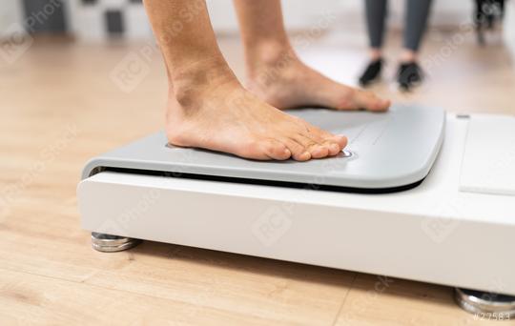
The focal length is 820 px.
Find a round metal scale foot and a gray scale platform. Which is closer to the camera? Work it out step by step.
Round metal scale foot: at (112, 242), depth: about 101.0 cm
Gray scale platform: at (365, 169), depth: about 91.2 cm
Depths: 91.2 < 101.0
Closer: gray scale platform
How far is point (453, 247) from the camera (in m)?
0.84
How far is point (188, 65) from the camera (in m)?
1.03
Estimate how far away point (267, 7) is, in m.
1.22
